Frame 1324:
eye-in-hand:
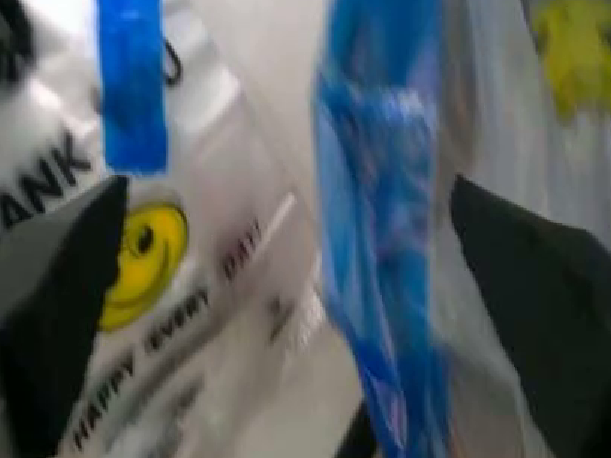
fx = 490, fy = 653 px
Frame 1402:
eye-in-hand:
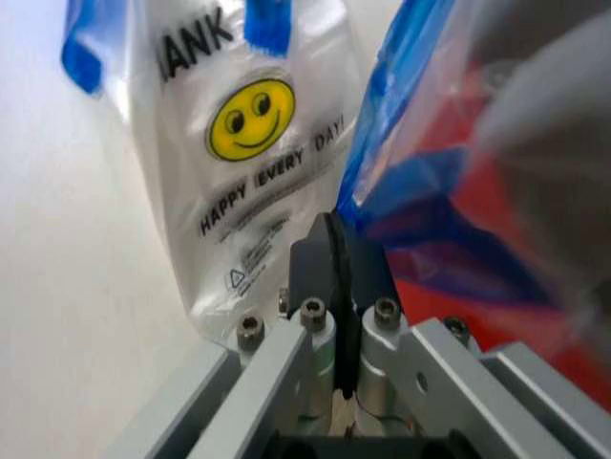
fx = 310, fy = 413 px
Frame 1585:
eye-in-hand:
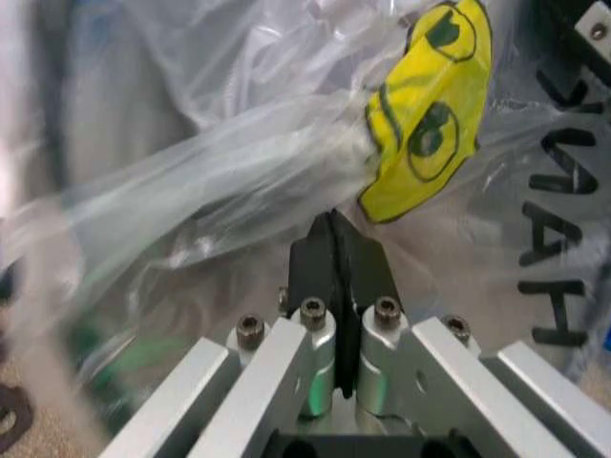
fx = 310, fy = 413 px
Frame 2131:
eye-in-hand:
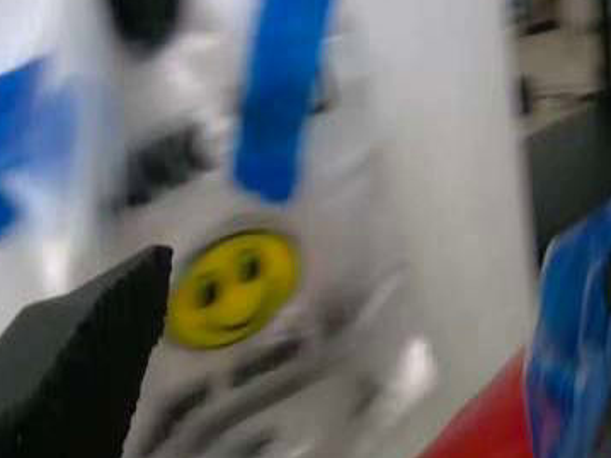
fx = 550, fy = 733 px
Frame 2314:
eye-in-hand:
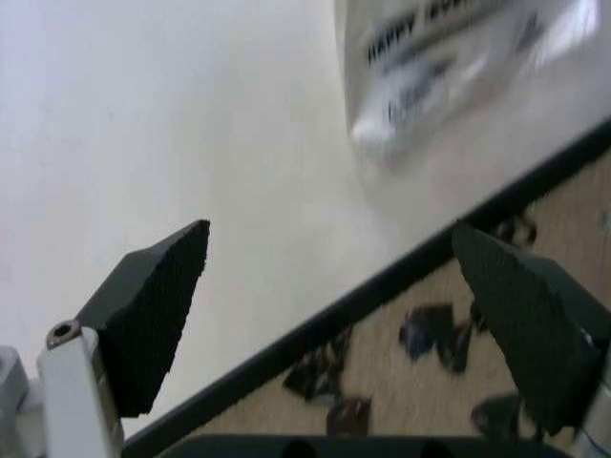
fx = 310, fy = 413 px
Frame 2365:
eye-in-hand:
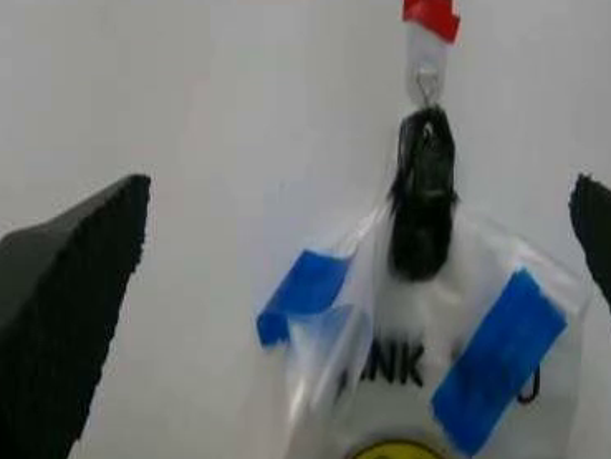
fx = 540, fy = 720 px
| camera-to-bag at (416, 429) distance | 50.7 cm |
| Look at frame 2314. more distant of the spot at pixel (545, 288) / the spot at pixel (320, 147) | the spot at pixel (320, 147) |
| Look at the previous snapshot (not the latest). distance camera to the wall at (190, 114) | 37.7 cm |
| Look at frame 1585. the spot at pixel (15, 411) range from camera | 34.9 cm |
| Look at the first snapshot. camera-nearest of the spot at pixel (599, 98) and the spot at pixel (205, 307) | the spot at pixel (599, 98) |
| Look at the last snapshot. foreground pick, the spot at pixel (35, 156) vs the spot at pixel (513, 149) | the spot at pixel (35, 156) |
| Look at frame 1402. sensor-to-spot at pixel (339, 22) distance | 38.5 cm |
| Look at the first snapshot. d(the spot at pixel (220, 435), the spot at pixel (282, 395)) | 9.6 cm |
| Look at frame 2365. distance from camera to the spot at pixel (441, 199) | 48.3 cm |
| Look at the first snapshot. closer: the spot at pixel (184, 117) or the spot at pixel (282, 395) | the spot at pixel (184, 117) |
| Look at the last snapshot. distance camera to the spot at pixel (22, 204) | 41.9 cm |
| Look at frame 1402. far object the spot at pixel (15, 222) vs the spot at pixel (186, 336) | the spot at pixel (186, 336) |
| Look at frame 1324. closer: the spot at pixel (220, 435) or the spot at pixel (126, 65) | the spot at pixel (126, 65) |
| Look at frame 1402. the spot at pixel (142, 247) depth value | 34.4 cm |
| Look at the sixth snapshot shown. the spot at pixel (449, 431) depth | 49.1 cm |
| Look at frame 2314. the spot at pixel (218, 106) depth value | 38.1 cm |
